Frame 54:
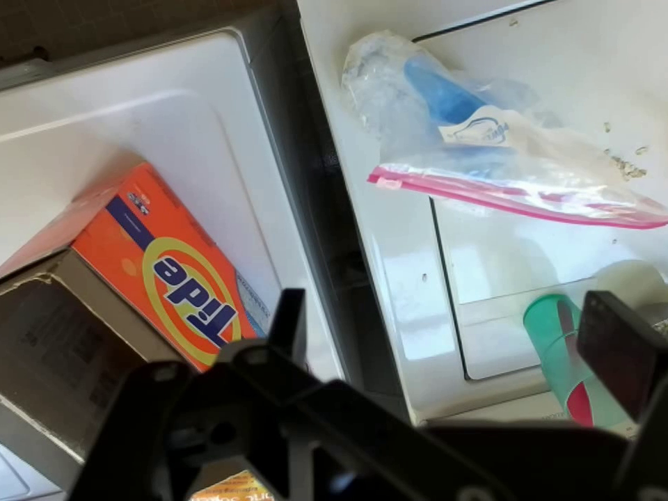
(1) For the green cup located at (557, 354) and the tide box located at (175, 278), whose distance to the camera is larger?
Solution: green cup
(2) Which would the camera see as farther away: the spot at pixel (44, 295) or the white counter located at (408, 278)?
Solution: white counter located at (408, 278)
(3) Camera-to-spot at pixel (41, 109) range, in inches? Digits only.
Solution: 18.9
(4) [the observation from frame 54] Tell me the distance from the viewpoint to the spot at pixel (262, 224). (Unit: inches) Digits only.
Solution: 21.9
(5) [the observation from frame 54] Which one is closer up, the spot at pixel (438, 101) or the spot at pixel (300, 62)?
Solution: spot at pixel (438, 101)
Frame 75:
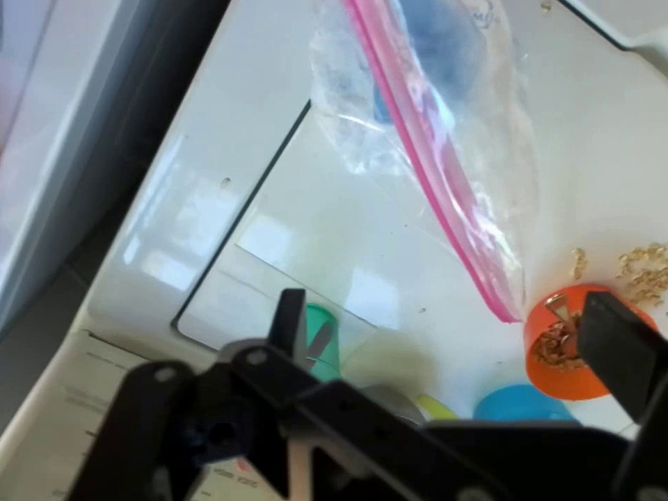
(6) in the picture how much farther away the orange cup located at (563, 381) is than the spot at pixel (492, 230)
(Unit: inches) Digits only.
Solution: 9.6
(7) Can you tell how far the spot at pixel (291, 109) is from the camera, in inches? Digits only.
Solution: 15.9
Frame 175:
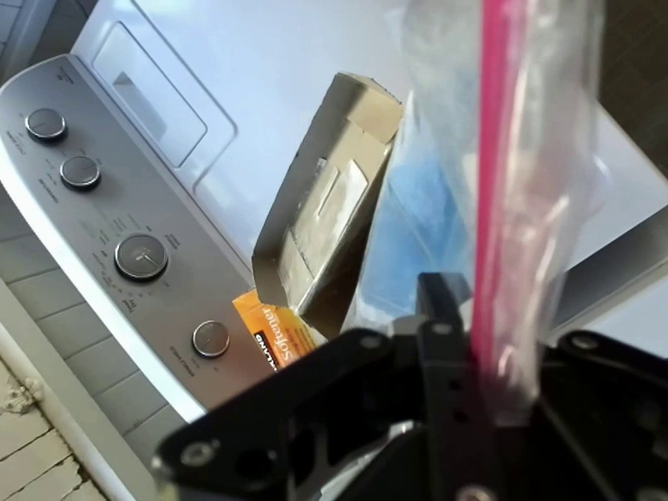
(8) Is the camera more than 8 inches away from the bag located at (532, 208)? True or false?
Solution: False
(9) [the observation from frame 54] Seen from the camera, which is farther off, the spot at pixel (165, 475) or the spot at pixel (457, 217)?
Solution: spot at pixel (457, 217)
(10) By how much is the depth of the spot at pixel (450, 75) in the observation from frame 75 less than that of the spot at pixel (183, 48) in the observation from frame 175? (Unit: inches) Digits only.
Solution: 21.2
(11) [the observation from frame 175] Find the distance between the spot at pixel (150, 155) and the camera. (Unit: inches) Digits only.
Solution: 31.5
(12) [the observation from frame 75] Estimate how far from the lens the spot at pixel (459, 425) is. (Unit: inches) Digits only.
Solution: 3.8
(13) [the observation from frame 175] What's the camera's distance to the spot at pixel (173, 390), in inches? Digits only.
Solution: 27.2
